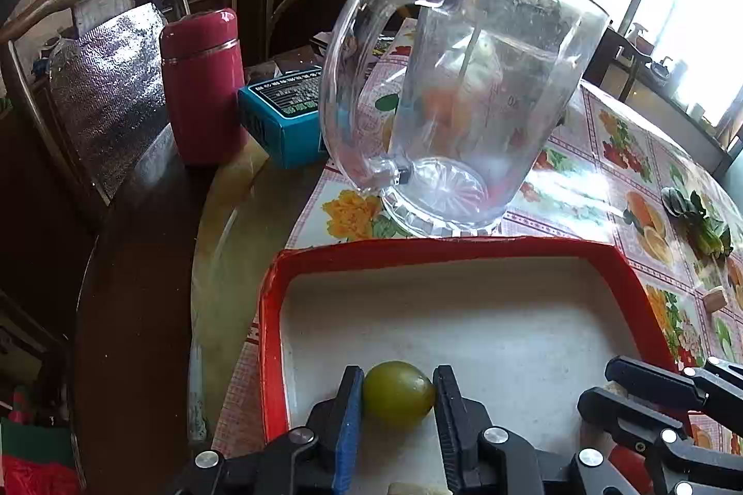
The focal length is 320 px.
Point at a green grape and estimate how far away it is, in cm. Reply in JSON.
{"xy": [399, 393], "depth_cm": 10.8}
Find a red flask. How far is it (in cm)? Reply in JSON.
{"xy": [204, 86], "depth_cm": 16.7}
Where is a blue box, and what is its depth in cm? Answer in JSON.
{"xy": [282, 114], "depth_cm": 16.8}
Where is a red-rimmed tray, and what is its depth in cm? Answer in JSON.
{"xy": [439, 251], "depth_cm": 14.8}
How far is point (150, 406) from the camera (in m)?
0.127
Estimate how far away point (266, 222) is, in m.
0.170
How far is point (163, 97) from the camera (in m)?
0.325
